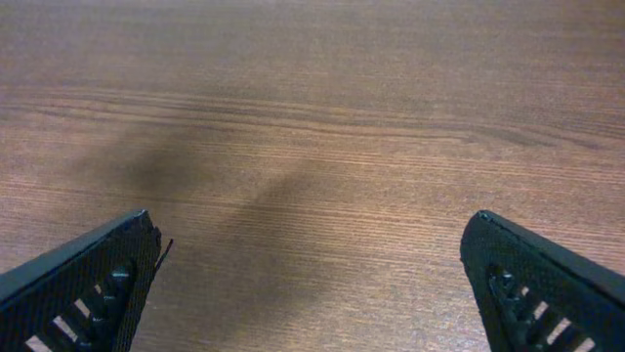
Pixel (38, 177) appears at a camera distance of 26.8 cm.
Pixel (283, 208) appears at a camera distance of 24.3 cm.
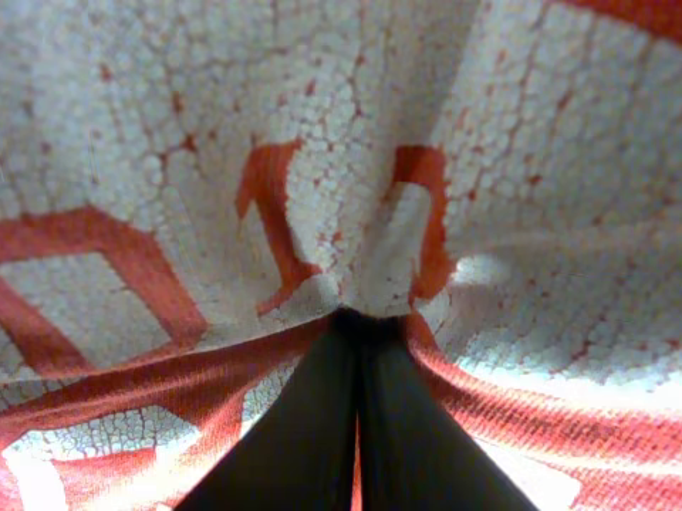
Pixel (506, 290) appears at a camera distance of 7.7 cm.
Pixel (429, 294) appears at a camera distance of 8.4 cm.
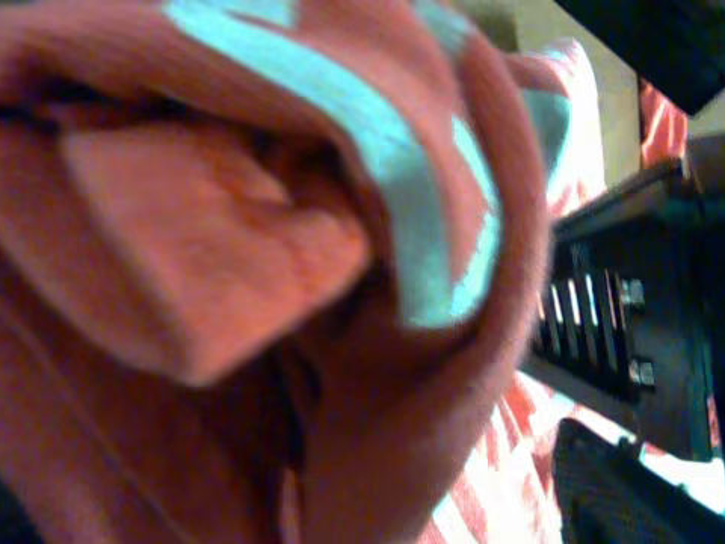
Pixel (626, 269) appears at a camera distance of 10.9 cm.
Pixel (641, 233) appears at a camera distance of 10.4 cm.
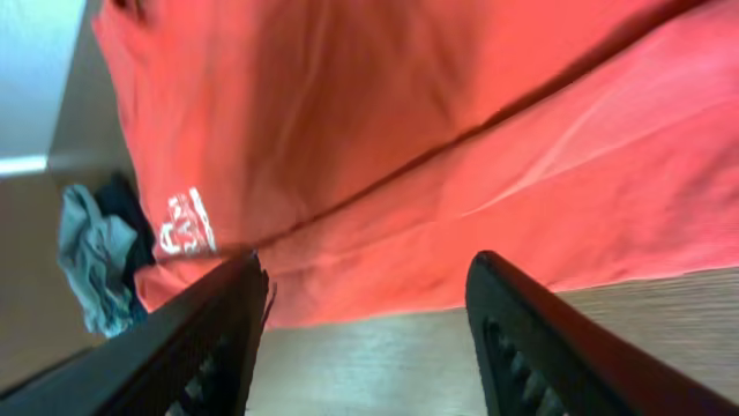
Pixel (129, 27) appears at a camera distance of 46.8 cm.
Pixel (521, 218) appears at a camera distance of 20.7 cm.
